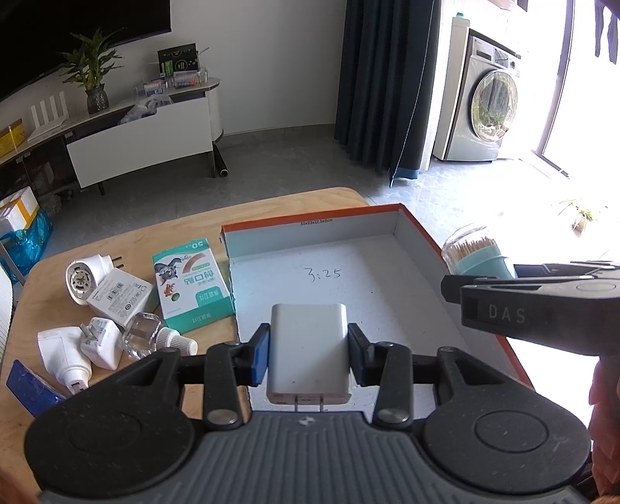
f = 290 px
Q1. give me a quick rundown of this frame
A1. A black two-jaw gripper is working over an open box with a red-orange rim on a wooden table, with small household items to the left and a living room behind.

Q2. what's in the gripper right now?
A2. a white power adapter

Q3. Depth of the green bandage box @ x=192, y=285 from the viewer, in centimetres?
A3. 28.0 centimeters

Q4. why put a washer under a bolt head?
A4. It spreads the clamping load and protects the surface underneath.

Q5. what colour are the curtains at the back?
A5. dark navy blue

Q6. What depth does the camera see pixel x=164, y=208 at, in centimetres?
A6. 111.7 centimeters

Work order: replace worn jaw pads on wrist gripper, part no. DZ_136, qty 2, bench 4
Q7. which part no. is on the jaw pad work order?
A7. The part number is DZ_136.

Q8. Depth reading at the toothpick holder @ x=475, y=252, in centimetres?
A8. 16.5 centimeters

